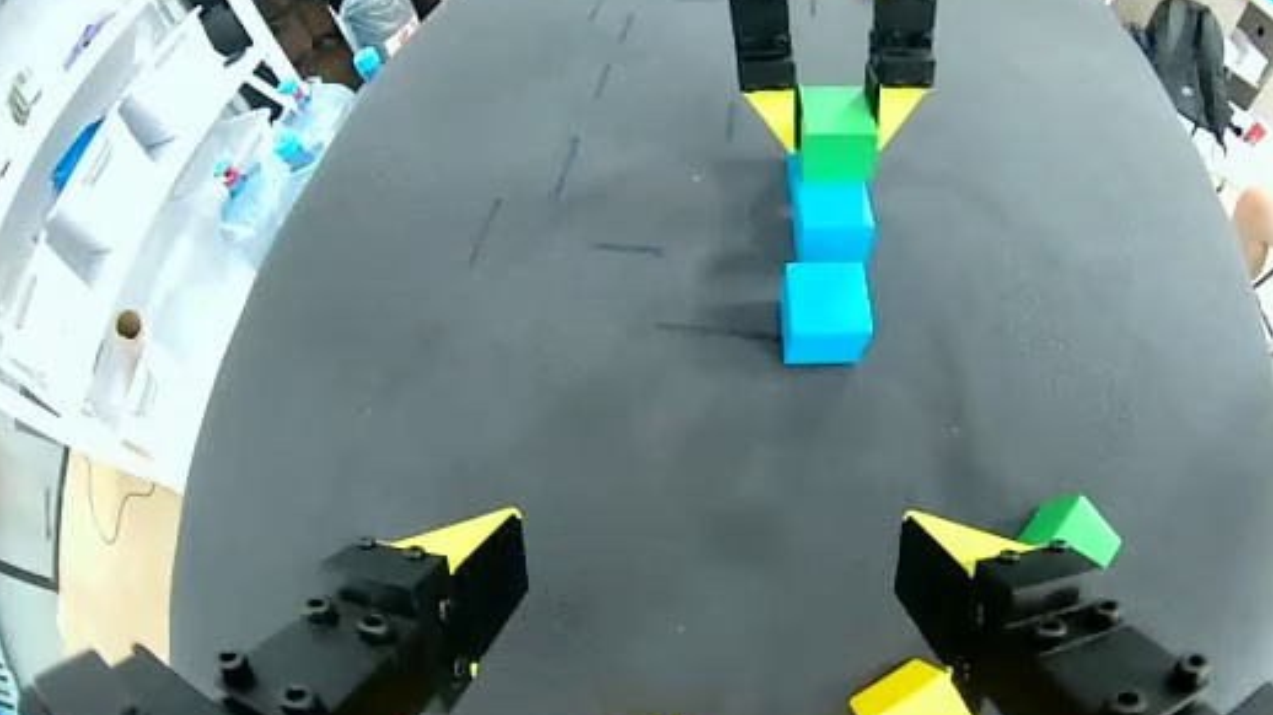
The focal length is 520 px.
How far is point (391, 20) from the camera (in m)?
1.361
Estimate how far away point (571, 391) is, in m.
0.205
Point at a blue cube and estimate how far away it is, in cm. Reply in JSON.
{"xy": [824, 296], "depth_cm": 18.6}
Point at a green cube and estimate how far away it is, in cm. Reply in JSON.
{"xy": [836, 116], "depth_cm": 18.8}
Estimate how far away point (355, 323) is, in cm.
22.5
